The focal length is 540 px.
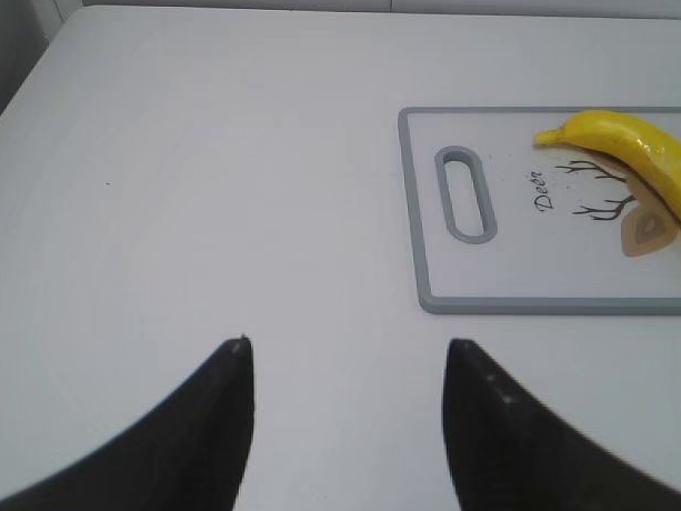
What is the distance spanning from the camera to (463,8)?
0.663m

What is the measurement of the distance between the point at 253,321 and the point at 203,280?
0.054 m

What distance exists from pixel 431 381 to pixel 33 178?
14.70 inches

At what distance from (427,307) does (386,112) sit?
0.227 m

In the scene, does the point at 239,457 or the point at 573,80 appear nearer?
the point at 239,457

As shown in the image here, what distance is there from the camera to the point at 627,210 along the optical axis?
1.462 ft

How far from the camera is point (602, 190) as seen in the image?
0.459 m

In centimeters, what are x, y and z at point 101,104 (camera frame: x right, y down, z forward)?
(-23.5, -14.8, 53.5)

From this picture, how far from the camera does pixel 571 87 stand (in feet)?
1.820

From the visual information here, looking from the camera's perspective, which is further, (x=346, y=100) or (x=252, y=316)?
(x=346, y=100)

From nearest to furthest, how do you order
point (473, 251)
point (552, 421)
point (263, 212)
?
point (552, 421) < point (473, 251) < point (263, 212)

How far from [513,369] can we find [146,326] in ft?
0.820

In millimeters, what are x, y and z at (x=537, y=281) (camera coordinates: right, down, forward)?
(144, 19, 402)

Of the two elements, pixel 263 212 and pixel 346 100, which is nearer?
pixel 263 212

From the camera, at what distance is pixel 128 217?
44.3cm

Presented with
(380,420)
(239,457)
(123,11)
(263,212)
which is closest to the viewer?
(239,457)

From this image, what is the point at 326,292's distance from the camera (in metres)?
0.399

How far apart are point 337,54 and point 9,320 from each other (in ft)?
1.336

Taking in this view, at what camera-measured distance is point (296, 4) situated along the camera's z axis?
0.673m

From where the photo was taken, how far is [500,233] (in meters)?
0.430

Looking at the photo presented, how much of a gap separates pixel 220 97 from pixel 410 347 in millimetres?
327

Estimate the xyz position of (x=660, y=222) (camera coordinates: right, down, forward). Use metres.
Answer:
(0.254, -0.026, 0.438)

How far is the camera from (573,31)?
0.622 metres
